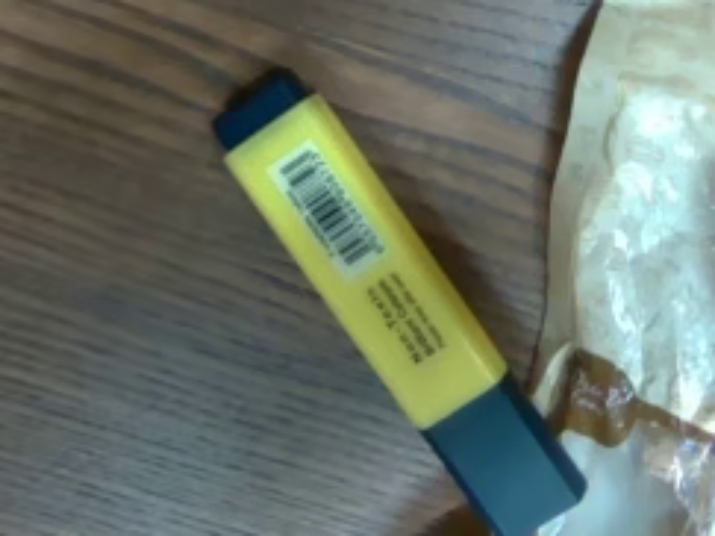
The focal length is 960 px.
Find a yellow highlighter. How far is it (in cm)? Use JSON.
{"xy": [298, 166], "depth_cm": 20.4}
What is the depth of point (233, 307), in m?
0.227
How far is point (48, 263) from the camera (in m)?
0.224
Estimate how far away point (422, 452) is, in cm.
23.5
